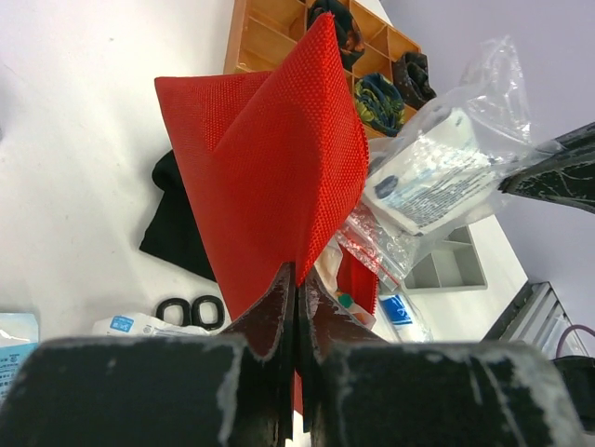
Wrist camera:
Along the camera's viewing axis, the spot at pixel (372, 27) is 63 cm out.
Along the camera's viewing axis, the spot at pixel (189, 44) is 44 cm out.
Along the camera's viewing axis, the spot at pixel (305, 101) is 10 cm out.
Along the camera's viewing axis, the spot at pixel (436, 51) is 77 cm out.
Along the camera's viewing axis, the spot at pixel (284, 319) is 9 cm out.
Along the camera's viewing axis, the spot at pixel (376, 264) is 18 cm out.
